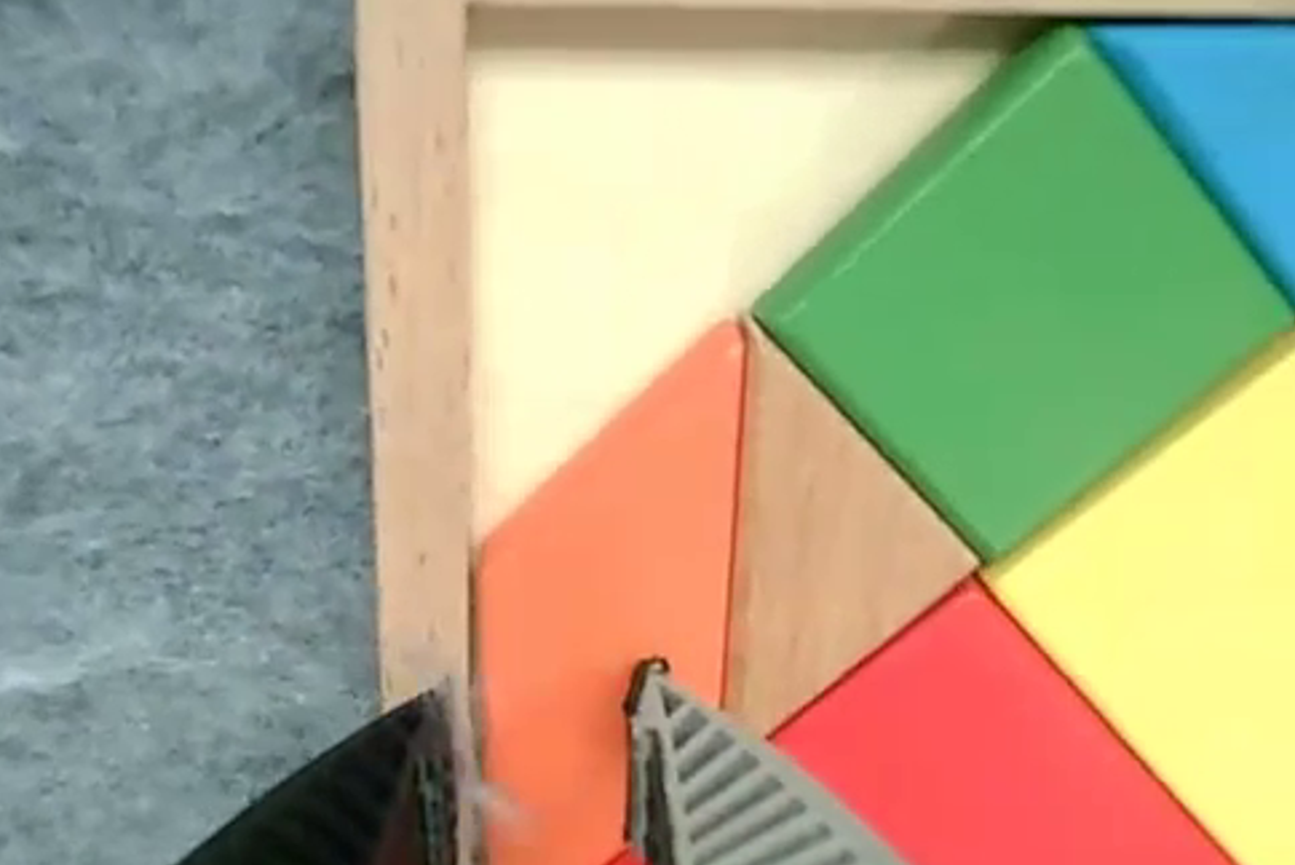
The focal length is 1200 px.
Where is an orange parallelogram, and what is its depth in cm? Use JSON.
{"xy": [606, 574], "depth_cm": 12.4}
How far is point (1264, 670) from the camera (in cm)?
12.6
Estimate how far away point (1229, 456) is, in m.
0.117
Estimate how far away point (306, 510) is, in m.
0.130
